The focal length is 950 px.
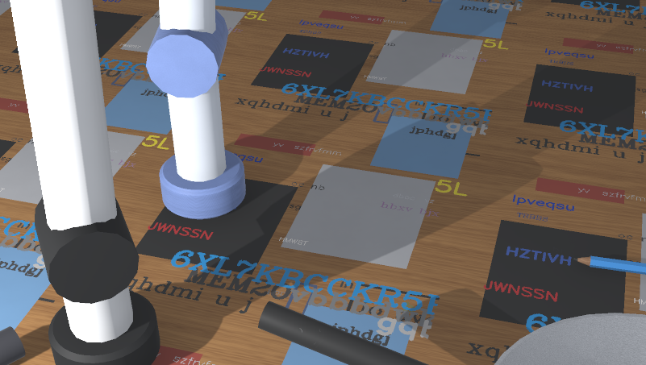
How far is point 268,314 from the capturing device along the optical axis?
69.8 cm

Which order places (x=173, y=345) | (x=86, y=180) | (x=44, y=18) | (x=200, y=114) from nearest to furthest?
(x=44, y=18), (x=86, y=180), (x=173, y=345), (x=200, y=114)

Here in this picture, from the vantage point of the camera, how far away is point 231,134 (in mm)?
1031

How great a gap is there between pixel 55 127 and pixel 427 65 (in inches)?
24.39

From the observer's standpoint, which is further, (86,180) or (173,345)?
(173,345)

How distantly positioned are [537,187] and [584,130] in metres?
0.12

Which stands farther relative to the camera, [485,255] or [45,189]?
[485,255]

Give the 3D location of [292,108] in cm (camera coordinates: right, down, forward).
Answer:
(-3.5, -8.4, 107.5)

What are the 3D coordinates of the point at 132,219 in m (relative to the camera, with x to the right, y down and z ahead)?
(-0.182, 0.035, 0.912)

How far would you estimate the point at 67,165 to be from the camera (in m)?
0.64

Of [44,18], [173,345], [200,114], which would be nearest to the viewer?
[44,18]

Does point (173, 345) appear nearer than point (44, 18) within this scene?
No

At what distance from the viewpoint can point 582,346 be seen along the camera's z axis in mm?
731

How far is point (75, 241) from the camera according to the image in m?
0.66

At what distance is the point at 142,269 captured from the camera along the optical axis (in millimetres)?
852

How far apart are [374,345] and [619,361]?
0.648 ft

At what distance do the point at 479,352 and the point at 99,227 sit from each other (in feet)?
1.03

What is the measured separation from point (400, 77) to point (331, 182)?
0.746 feet

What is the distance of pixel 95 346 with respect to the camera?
2.385 feet

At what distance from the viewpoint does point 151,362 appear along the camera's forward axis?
29.60 inches

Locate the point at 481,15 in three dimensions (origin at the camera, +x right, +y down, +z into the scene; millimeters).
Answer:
(210, -221, 1260)

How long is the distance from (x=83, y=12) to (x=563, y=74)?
2.272 feet

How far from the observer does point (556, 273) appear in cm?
83.9
